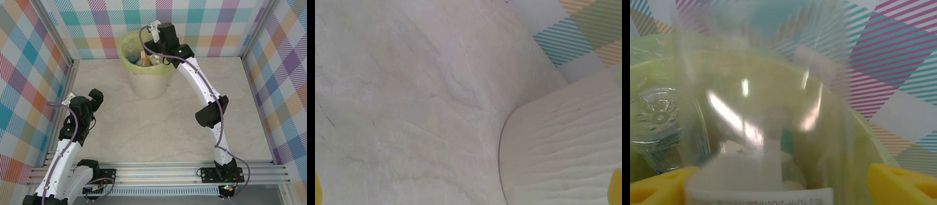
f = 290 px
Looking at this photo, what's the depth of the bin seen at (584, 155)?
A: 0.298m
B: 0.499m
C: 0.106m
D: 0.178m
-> A
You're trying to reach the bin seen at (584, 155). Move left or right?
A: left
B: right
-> B
